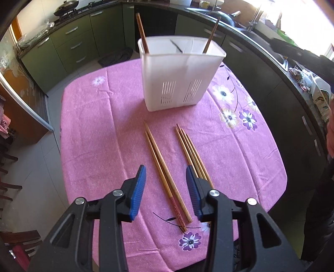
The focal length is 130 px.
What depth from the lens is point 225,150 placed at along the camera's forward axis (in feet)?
0.92

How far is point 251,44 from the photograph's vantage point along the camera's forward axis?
0.43 meters

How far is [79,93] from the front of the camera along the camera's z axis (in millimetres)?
302

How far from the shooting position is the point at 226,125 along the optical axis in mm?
305

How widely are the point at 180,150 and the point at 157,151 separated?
0.05 m

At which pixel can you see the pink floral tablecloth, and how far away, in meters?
(94, 129), 0.267 meters

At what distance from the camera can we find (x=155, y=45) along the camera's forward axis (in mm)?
182

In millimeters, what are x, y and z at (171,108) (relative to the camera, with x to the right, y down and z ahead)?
(14, -70, 306)

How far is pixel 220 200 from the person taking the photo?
68 mm

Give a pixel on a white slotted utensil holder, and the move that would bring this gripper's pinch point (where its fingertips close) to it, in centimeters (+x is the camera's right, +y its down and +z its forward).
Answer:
(180, 77), offset (2.5, -13.9, 7.6)

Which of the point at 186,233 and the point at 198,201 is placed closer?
the point at 198,201

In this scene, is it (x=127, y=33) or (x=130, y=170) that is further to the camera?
(x=127, y=33)

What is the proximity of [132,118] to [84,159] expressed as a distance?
0.14 metres

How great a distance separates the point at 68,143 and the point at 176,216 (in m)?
0.30

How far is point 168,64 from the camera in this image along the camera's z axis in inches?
6.72

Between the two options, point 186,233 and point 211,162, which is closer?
point 186,233

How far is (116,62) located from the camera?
1.36m

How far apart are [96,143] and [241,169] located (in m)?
0.35

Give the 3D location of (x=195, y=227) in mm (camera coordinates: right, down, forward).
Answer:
(62, 184, 211)
